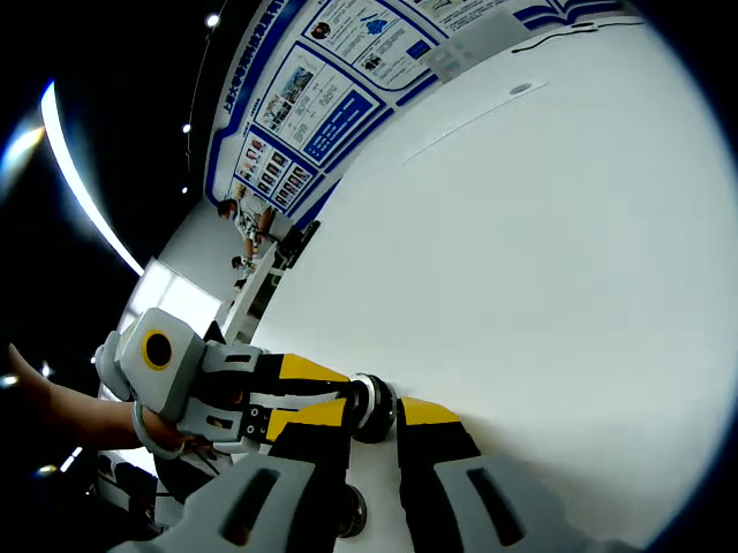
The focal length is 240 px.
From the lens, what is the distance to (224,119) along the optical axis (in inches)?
85.25

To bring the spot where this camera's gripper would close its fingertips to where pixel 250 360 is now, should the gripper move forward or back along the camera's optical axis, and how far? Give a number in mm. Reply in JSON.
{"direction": "forward", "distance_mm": 28}

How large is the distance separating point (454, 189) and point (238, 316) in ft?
6.51

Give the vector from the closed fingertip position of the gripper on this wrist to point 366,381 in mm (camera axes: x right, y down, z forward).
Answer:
(-9, -3, 13)

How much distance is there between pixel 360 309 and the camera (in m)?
0.23

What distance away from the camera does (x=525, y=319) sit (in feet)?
0.34

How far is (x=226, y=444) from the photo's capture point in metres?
0.11

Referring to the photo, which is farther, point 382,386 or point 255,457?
point 382,386

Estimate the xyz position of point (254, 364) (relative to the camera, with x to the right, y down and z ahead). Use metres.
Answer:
(-0.084, 0.057, 0.150)

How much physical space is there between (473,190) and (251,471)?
0.768 feet

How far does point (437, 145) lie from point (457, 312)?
0.30 meters

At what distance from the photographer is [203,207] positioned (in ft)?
12.81

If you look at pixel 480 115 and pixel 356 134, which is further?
pixel 356 134

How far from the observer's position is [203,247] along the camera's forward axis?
3821 millimetres

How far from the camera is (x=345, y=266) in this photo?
0.32 meters

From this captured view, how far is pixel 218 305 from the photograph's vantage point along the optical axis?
3.84 meters

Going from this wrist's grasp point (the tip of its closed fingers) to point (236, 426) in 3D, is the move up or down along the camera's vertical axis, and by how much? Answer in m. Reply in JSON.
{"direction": "down", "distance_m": 0.028}

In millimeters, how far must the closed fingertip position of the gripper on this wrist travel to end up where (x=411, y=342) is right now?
44

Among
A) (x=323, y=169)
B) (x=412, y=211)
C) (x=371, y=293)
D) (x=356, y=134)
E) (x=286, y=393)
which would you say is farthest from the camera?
(x=323, y=169)

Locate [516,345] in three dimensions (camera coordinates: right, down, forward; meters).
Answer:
(0.068, 0.029, 0.100)

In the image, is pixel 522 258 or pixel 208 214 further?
pixel 208 214

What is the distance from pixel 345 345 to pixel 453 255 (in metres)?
0.12

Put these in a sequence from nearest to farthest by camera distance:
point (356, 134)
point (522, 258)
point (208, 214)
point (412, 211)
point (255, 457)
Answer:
point (255, 457)
point (522, 258)
point (412, 211)
point (356, 134)
point (208, 214)

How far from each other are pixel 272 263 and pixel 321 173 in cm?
139.2

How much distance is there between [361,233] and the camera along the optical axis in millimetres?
346

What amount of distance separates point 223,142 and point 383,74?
248.0 centimetres

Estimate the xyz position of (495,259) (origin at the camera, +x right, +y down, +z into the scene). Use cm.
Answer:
(7.5, -1.5, 13.8)
